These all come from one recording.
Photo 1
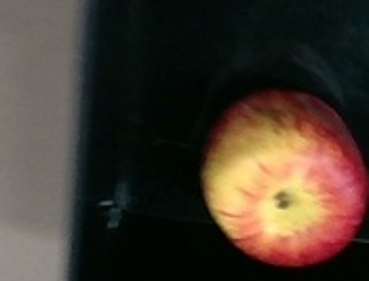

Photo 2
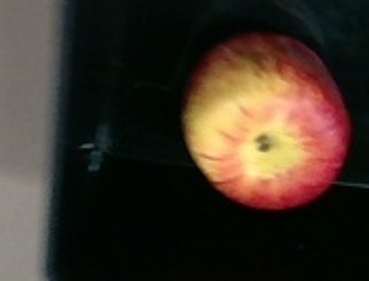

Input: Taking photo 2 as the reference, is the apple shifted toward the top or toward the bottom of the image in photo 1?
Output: toward the bottom
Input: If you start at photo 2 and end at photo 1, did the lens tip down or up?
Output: up
